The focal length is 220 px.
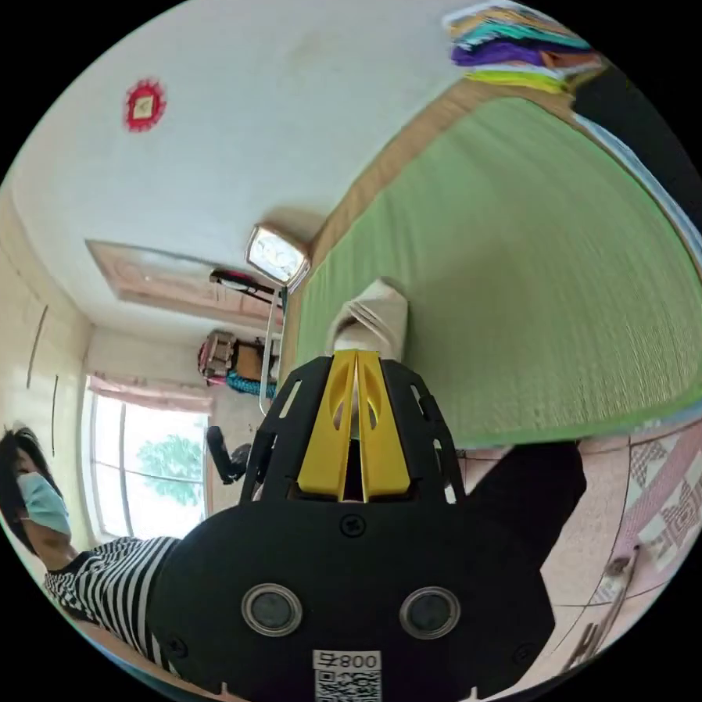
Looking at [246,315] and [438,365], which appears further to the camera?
[246,315]

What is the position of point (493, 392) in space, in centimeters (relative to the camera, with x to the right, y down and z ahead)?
(17.0, 4.8, 22.5)

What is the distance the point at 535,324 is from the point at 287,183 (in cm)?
97.7

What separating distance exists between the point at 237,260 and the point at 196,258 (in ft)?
0.941

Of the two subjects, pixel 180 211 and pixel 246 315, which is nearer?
pixel 180 211

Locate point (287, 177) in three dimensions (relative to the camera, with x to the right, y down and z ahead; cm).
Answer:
(-25.9, -70.5, 70.8)

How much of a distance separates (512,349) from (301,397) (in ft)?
0.804

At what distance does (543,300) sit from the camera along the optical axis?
18.9 centimetres

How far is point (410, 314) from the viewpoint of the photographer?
0.374m

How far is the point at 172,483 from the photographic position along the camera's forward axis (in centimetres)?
197.1

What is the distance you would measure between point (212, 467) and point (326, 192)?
123.37 inches

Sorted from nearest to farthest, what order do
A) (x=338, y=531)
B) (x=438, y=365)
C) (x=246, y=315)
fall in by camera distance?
(x=338, y=531) → (x=438, y=365) → (x=246, y=315)

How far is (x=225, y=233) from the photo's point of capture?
3.162 feet

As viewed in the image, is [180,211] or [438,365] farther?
[180,211]

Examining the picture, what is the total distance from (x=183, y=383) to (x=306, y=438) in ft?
10.004

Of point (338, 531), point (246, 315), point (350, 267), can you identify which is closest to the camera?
point (338, 531)

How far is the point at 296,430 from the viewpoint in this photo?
0.074m

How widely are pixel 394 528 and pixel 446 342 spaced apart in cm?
29.4

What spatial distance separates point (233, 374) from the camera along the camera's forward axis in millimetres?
2122

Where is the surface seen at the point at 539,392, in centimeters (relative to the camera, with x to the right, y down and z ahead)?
(19.8, 4.2, 17.6)

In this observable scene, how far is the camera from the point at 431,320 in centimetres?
33.1

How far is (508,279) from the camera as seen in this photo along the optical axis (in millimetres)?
231

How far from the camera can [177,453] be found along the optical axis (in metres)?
2.118
